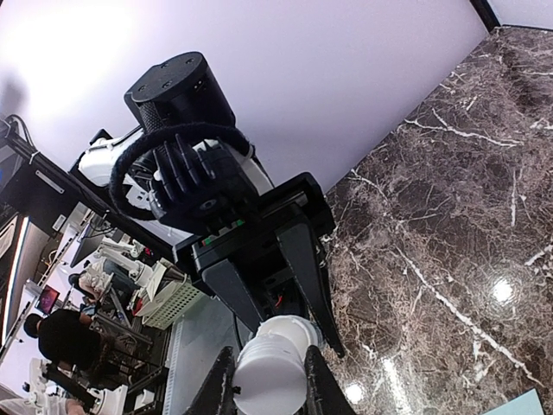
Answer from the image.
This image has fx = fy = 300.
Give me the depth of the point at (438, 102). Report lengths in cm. Close to 50.3cm.
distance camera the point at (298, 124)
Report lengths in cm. Approximately 60.9cm.
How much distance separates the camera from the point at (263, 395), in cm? Somewhere near 7.7cm.
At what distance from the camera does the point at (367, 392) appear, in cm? 29.8cm from the camera.
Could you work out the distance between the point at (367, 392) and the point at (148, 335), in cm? It comes to 361.3cm.
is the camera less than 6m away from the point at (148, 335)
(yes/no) Yes
